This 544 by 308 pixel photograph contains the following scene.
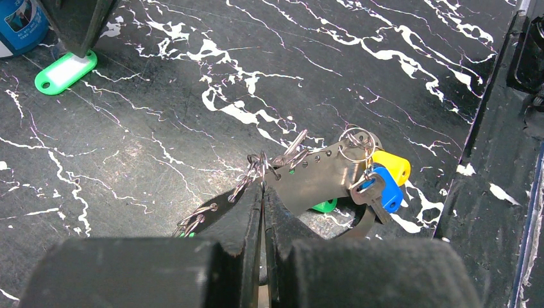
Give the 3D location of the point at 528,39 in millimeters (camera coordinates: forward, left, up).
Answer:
(318, -304, 136)

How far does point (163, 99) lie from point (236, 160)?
0.077 meters

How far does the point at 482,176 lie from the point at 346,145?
0.529ft

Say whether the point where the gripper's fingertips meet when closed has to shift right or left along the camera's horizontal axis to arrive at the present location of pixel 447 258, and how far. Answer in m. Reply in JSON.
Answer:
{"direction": "right", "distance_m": 0.023}

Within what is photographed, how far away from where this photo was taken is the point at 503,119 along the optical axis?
0.901 ft

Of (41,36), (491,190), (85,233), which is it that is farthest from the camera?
(491,190)

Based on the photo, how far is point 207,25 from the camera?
25.5 cm

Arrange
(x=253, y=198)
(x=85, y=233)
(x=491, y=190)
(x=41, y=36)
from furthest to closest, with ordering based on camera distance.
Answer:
(x=491, y=190), (x=41, y=36), (x=85, y=233), (x=253, y=198)

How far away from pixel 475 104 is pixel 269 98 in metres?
0.210

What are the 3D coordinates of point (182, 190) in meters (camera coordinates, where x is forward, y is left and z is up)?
(0.196, 0.060, -0.024)

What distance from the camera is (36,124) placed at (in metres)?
0.197

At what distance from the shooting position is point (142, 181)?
19.4 cm

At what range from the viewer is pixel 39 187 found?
0.596ft

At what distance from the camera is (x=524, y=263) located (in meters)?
0.216

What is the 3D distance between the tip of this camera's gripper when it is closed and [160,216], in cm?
8.3

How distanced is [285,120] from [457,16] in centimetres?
26.3

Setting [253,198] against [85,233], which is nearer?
[253,198]

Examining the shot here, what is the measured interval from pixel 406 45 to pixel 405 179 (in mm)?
165

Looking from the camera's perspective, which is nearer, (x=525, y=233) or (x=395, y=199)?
(x=395, y=199)

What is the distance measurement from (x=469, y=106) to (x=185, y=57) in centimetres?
27.6

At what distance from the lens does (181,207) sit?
19.2 cm

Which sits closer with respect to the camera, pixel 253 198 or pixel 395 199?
pixel 253 198

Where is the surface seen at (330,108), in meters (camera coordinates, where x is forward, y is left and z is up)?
(0.243, -0.055, 0.042)

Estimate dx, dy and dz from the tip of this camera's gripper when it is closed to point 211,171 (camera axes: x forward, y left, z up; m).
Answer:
(0.055, 0.039, 0.007)

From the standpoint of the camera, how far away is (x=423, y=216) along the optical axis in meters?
0.219

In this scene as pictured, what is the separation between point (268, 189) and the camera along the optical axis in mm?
137

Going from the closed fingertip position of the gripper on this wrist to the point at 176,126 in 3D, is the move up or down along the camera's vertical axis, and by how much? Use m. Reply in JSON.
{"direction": "up", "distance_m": 0.041}
